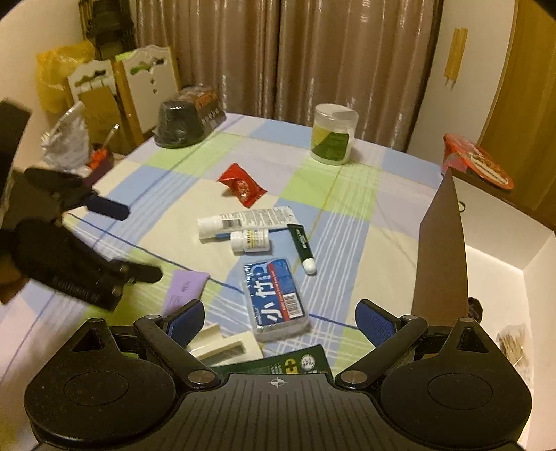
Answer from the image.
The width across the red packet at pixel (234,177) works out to 0.036 meters.
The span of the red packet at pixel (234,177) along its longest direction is 0.067 meters.
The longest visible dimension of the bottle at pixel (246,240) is 0.047 meters.
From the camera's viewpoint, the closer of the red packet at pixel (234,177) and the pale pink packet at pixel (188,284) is the pale pink packet.
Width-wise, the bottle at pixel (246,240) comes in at 0.026 meters.
